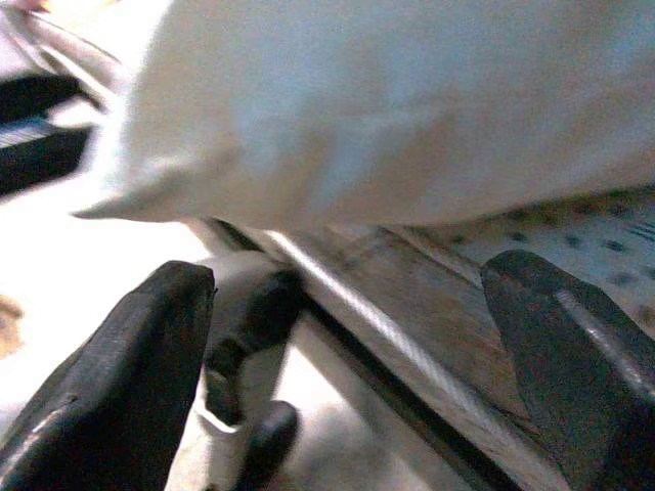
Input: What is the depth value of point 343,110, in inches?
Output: 4.4
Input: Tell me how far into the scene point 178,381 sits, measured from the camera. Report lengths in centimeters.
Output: 7.8
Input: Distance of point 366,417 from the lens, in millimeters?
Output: 605
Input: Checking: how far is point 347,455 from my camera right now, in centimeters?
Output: 58.3
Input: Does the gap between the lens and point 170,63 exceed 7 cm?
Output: Yes
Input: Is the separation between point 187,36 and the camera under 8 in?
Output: Yes
